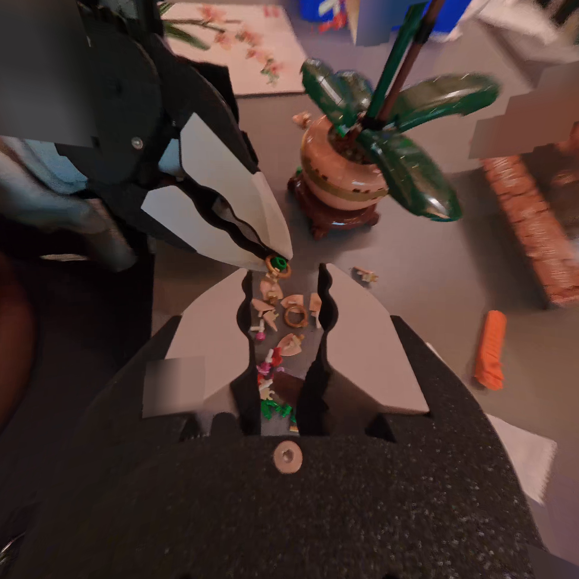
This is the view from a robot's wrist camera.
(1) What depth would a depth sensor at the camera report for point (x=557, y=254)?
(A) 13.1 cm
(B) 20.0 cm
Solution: B
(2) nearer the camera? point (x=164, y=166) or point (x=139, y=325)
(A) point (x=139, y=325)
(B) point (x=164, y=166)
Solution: B
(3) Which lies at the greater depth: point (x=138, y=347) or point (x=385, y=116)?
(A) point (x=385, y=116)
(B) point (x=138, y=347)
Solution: B
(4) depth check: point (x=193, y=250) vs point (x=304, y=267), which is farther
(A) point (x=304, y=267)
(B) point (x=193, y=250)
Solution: A
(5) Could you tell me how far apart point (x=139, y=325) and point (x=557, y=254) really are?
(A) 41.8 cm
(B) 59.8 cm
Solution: A
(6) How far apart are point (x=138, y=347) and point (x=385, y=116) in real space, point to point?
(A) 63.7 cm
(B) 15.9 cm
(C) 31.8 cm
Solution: C
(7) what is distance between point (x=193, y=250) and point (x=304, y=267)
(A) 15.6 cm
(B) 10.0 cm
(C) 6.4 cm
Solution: B
